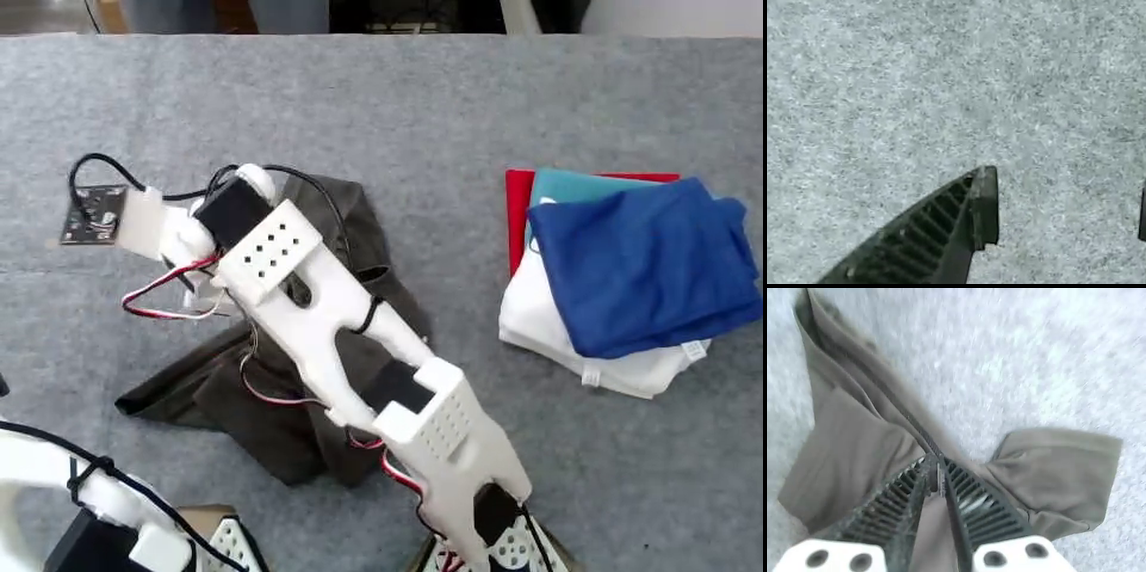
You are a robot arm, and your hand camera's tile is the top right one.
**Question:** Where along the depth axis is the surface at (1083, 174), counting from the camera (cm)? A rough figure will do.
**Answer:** 19 cm

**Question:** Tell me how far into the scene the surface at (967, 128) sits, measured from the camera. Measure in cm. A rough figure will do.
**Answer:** 20 cm

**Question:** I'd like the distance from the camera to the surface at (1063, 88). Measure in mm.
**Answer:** 184 mm

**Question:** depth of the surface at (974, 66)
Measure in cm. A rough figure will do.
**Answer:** 19 cm

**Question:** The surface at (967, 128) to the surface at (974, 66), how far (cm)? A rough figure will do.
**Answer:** 2 cm

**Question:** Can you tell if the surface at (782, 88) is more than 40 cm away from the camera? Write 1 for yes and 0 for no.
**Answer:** 0

